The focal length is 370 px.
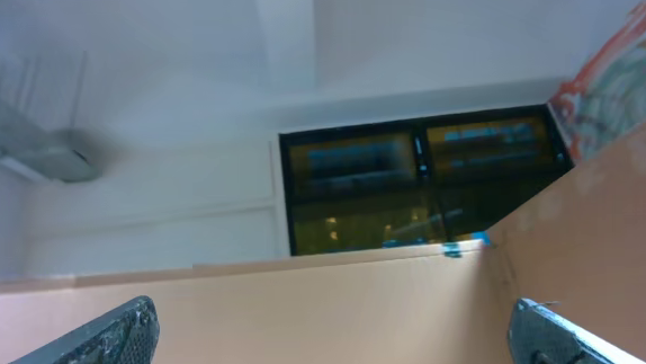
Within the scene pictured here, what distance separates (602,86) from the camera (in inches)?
96.98

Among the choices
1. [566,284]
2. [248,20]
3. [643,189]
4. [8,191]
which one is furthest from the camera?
[8,191]

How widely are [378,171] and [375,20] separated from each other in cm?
118.0

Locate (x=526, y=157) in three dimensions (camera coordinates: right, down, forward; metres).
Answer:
(1.720, -0.209, 3.024)

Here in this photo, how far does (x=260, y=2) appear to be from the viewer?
6.471 feet

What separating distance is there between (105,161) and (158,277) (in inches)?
96.07

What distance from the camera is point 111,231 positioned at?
9.032 ft

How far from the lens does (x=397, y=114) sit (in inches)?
119.30

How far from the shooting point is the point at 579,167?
71.8cm

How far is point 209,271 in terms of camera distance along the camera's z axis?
3.112 ft

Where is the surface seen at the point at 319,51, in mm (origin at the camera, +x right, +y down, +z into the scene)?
(-23, -853, 2379)

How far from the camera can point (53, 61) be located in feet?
7.546

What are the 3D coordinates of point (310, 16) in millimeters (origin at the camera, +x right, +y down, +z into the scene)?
(-72, -947, 2081)

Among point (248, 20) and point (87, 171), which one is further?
point (87, 171)

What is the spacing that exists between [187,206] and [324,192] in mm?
1065

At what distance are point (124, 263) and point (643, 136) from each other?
116.09 inches

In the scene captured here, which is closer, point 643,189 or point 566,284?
point 643,189

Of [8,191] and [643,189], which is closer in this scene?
[643,189]

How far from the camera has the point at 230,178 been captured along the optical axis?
2936 millimetres

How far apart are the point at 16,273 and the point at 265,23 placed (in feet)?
8.338

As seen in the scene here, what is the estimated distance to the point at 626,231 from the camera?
0.618 m

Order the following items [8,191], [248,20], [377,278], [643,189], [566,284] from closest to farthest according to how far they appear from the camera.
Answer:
[643,189] → [566,284] → [377,278] → [248,20] → [8,191]

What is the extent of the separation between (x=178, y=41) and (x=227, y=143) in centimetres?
97.7
